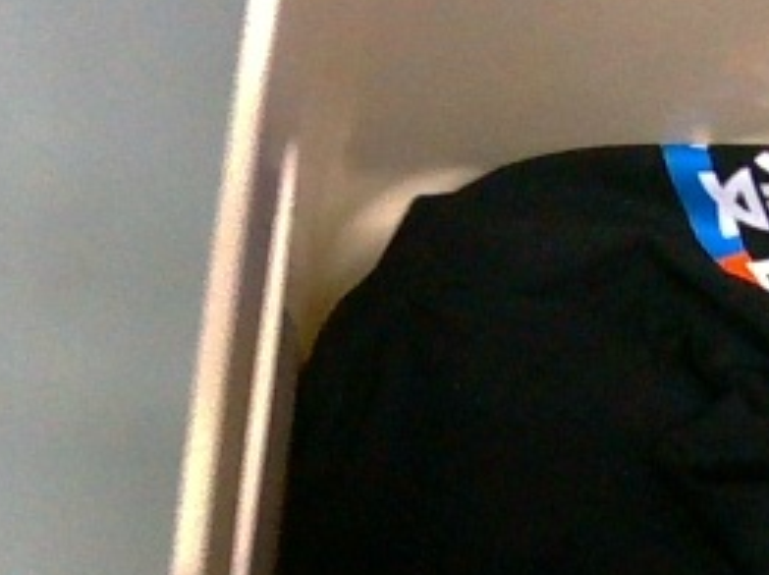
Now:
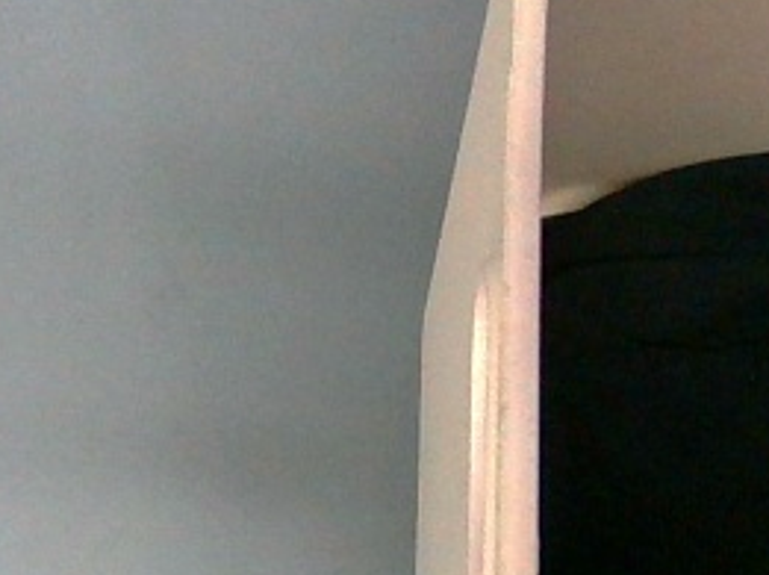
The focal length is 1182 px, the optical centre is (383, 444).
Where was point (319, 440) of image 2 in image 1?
[147, 434]
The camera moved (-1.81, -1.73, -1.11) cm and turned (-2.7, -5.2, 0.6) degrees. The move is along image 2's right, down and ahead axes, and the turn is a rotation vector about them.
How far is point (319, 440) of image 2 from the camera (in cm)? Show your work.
In image 1: (147, 434)
Lens distortion: small
Corrected for the turn = (147, 434) rotated by (2.7, 5.2, -0.6) degrees = (256, 381)
Shift in x = 256 - 319 = -63 px
Pixels from centre = 256 - 383 = -127 px
Depth = (focal length * move right - pixels from centre * move ahead) / shift = (1182 * (-1.81) - (-127) * (-1.11)) / (-63) = (-2139.42 - 140.97) / (-63) = -2280.39 / (-63) = 36.2 cm
